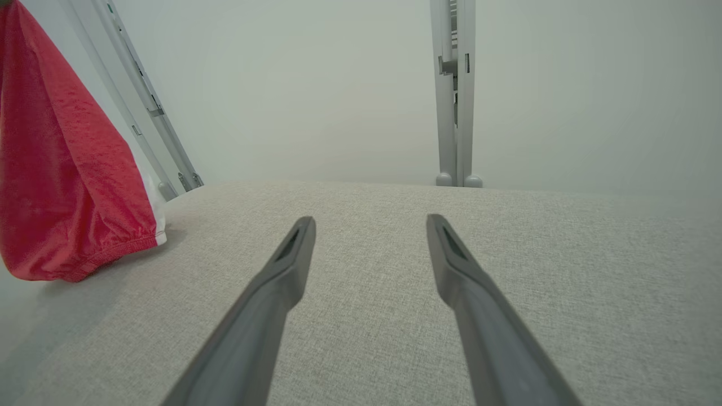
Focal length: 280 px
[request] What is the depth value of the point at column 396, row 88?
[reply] around 0.644 meters
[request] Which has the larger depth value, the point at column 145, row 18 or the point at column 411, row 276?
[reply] the point at column 145, row 18
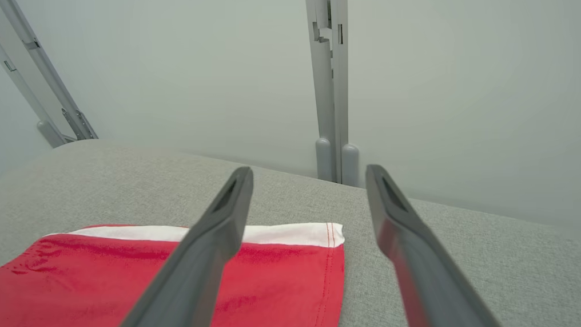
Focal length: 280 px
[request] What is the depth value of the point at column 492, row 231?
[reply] around 0.300 meters
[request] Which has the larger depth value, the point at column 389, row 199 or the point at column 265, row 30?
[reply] the point at column 265, row 30
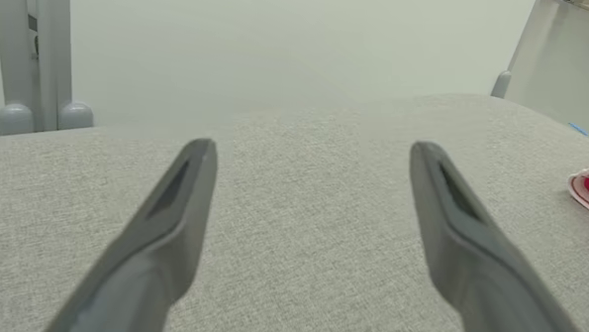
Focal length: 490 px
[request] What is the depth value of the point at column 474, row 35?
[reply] around 1.008 meters
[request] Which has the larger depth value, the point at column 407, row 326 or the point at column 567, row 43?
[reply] the point at column 567, row 43
